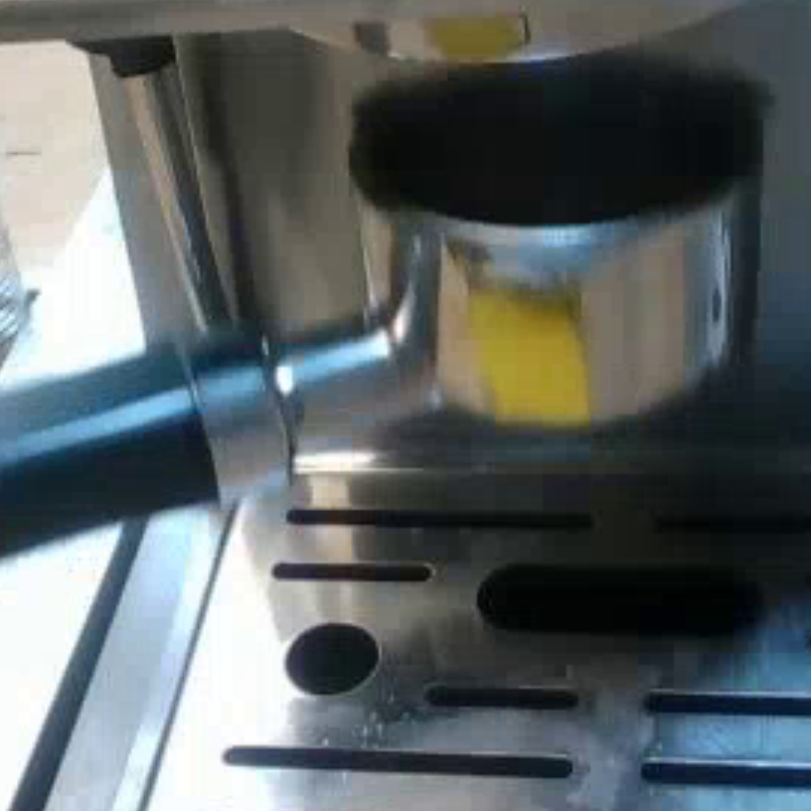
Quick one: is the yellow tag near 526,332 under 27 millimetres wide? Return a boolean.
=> true
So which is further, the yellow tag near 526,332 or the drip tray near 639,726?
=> the drip tray
